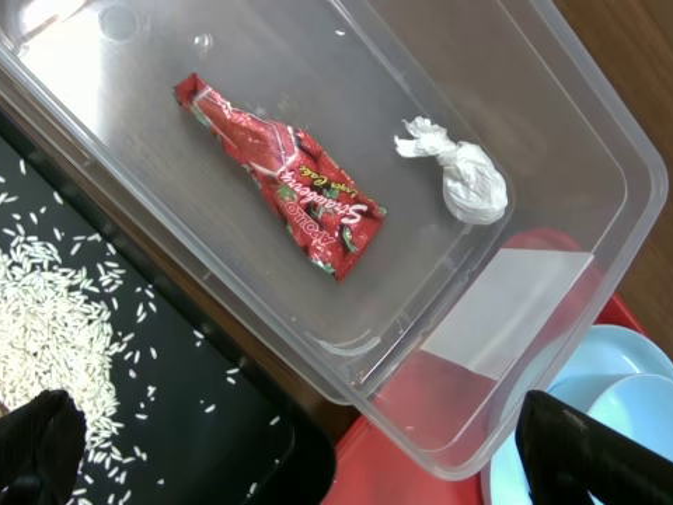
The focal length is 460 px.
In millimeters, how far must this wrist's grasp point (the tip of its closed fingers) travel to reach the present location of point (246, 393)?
167

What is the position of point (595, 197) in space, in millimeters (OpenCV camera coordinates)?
(135, -29, 248)

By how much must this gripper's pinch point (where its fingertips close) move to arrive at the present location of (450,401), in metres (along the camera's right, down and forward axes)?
(0.061, 0.035, 0.121)

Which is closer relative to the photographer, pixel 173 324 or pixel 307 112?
pixel 173 324

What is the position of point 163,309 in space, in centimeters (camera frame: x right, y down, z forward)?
(-9.2, 3.0, 23.6)

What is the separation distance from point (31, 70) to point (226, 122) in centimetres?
10.1

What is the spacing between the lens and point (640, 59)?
381mm

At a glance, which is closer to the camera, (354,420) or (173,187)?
(173,187)

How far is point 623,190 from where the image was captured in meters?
0.23

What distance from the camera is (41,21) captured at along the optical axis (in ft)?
0.72

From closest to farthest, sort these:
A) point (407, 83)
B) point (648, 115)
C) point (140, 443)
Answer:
1. point (140, 443)
2. point (407, 83)
3. point (648, 115)

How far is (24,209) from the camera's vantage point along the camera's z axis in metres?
0.21

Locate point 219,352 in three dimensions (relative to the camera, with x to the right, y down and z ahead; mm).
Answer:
(-65, 55, 246)

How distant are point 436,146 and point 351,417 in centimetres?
17.1

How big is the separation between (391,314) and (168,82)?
7.35 inches

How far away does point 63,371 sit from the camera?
0.706 feet

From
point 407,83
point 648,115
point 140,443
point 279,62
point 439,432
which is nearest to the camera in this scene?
point 439,432

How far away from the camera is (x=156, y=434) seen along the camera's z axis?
0.759 feet

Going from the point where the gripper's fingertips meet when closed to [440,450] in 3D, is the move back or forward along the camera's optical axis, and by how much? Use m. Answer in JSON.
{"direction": "forward", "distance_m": 0.093}

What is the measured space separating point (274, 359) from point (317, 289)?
0.155 ft

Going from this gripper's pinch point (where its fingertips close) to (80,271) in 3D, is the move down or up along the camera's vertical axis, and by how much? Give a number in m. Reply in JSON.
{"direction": "up", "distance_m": 0.024}

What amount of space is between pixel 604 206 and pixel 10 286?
29.9 cm

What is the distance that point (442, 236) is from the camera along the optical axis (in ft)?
0.98

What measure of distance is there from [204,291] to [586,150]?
0.701 ft

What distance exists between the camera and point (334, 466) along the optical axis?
0.22 meters

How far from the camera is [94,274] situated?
223mm

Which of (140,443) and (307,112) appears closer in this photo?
(140,443)
